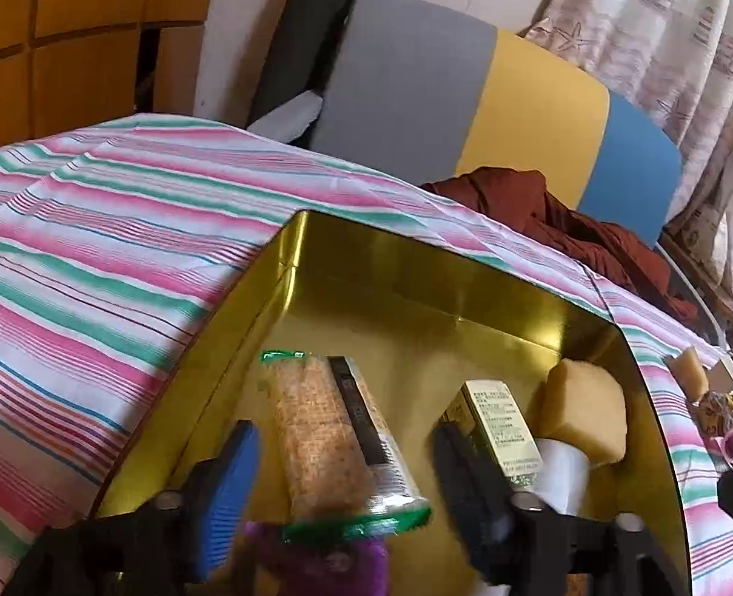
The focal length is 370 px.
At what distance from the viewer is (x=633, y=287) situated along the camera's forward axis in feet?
1.890

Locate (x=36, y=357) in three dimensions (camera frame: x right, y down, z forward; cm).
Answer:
(-18.7, 3.0, 14.9)

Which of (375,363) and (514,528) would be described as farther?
(375,363)

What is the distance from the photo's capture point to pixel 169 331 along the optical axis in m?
0.196

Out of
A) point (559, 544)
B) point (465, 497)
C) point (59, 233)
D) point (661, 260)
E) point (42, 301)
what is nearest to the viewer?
point (559, 544)

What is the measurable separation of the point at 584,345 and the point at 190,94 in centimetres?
131.0

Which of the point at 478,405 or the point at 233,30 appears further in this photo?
the point at 233,30

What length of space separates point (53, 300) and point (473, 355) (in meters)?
0.291

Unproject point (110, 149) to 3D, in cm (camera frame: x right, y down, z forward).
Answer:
(-31.5, -19.5, 35.9)

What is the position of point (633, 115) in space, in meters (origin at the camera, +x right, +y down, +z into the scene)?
(0.801, -0.560, 0.803)

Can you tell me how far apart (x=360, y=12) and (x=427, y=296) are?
34.36 inches

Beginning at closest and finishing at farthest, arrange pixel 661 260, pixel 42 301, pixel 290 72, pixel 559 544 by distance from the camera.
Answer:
pixel 559 544, pixel 42 301, pixel 661 260, pixel 290 72

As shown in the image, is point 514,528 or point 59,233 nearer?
point 514,528

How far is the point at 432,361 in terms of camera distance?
0.240 metres

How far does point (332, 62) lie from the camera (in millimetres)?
814

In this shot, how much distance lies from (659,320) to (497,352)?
0.402m

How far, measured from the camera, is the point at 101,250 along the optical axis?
0.230 metres

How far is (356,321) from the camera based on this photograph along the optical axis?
24.9 cm

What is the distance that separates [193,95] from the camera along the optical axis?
105.7 centimetres

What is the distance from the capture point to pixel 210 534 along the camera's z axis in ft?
0.205

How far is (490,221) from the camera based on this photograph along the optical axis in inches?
17.75

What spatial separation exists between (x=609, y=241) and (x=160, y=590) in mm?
743

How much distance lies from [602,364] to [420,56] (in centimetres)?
84.6
